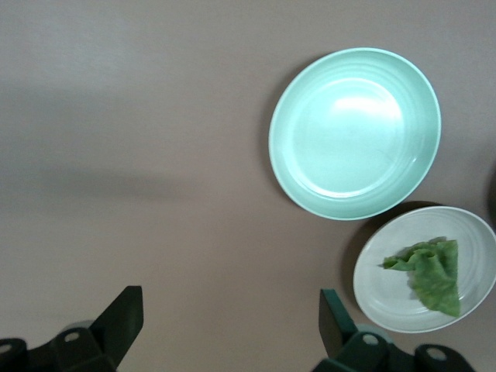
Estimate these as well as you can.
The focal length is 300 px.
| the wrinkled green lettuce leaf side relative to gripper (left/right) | Right. |
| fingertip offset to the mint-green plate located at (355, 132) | 5.4 in to the right / 4.5 in up / 8.2 in forward. |
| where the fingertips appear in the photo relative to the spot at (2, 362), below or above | Above. |
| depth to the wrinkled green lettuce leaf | 15.5 in. |
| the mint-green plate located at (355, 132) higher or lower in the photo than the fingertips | Higher. |
